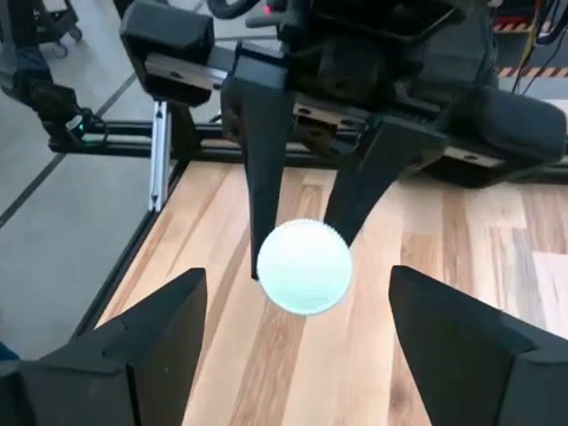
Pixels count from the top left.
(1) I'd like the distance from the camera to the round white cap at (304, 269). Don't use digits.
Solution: Four inches.
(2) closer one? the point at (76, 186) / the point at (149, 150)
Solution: The point at (149, 150).
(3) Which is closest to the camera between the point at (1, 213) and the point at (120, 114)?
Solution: The point at (1, 213).
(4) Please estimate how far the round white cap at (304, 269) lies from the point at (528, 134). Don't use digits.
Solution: Five inches.
